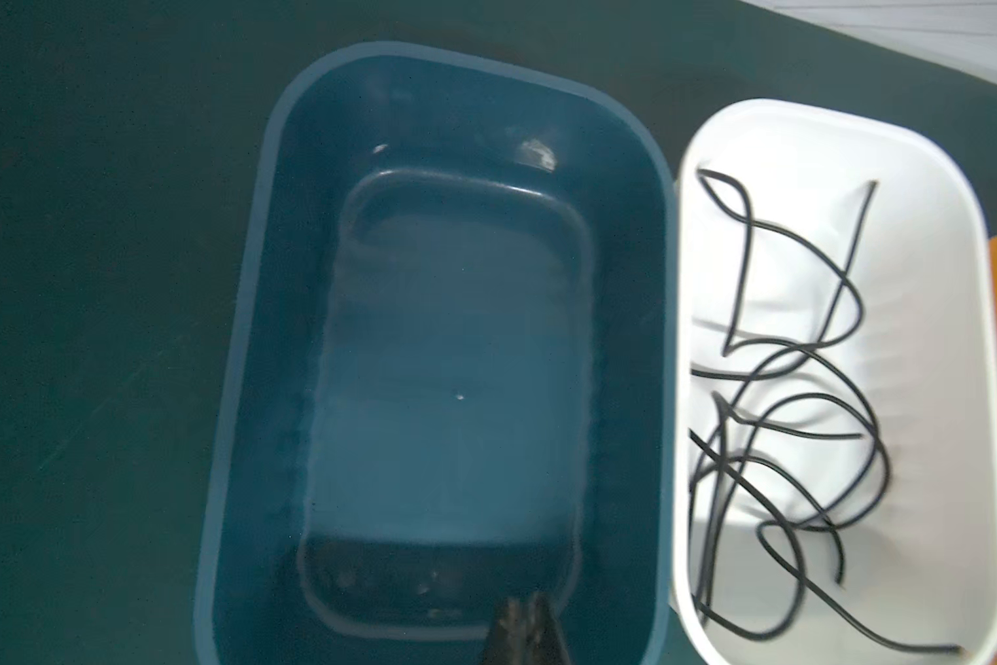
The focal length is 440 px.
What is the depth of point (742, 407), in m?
0.252
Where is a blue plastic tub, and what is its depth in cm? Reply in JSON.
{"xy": [444, 459], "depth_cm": 22.0}
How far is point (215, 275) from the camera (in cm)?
21.3
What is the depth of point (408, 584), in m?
0.211
